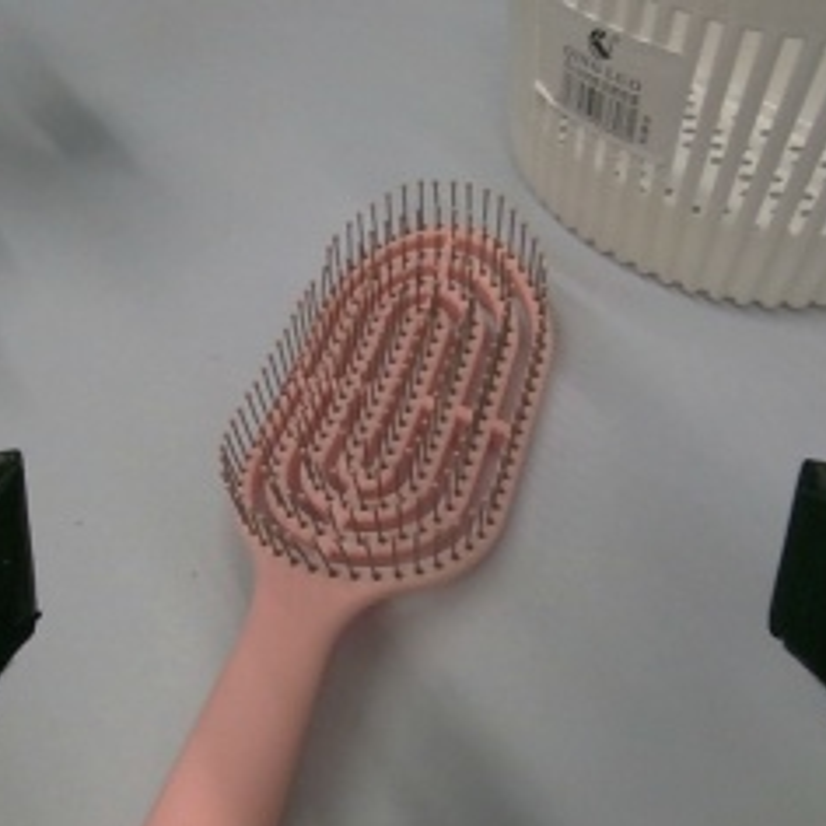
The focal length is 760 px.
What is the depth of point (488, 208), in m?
0.264
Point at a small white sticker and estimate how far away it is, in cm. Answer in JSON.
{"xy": [610, 78], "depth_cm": 19.1}
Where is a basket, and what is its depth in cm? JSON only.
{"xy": [775, 148], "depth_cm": 17.7}
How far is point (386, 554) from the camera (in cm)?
17.5
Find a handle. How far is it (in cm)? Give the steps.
Location: (225, 792)
Opposite edges: (212, 700), (301, 740)
Size in the image = √((301 - 212)² + (740 - 700)²) = 98 px
Real size ≈ 2.0 cm
Depth = focal length · real size / size in the image = 760 · 2.0 / 98 = 15.5 cm
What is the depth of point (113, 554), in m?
0.206
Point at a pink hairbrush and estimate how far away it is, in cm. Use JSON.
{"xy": [372, 446], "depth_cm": 19.9}
